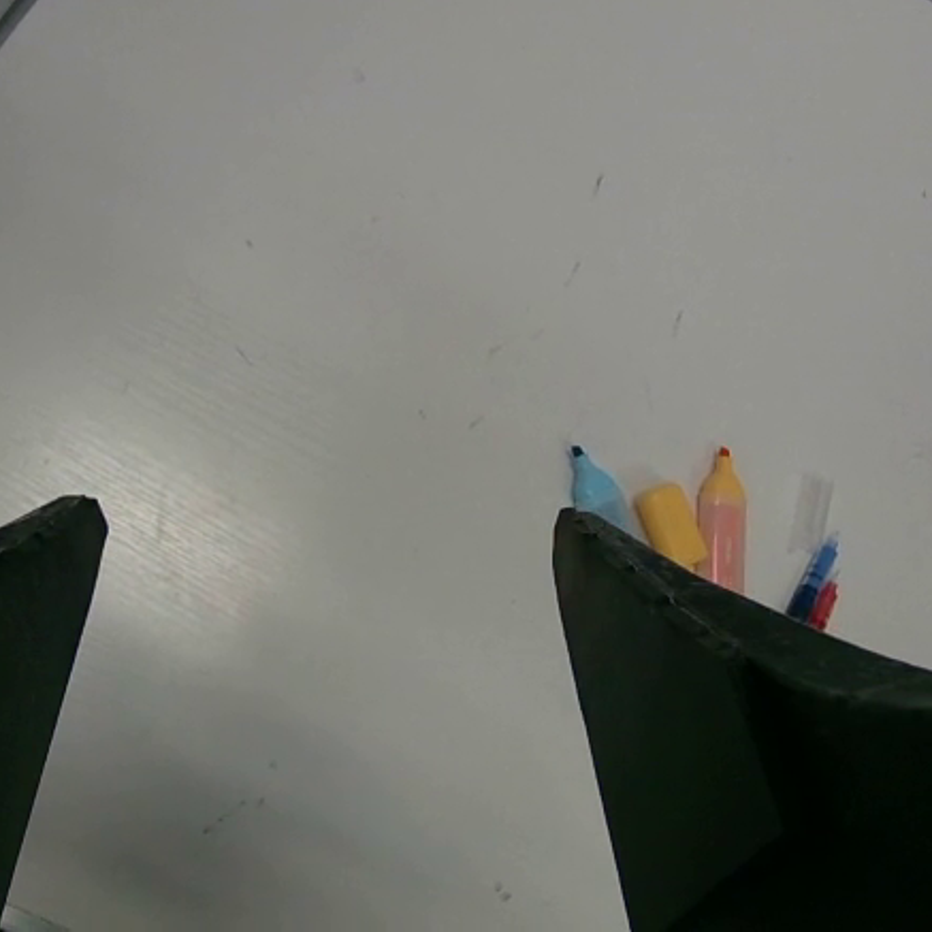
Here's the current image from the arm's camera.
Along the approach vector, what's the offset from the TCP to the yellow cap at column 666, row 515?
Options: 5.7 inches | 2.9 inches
5.7 inches
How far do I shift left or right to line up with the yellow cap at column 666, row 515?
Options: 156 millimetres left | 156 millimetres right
156 millimetres right
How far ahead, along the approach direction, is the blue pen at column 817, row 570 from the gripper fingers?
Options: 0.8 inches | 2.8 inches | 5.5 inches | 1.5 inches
5.5 inches
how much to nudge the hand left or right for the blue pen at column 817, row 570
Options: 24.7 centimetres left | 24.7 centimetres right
24.7 centimetres right
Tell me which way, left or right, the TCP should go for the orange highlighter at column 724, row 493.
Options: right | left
right
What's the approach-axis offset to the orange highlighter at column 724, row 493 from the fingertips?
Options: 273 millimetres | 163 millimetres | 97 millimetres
163 millimetres
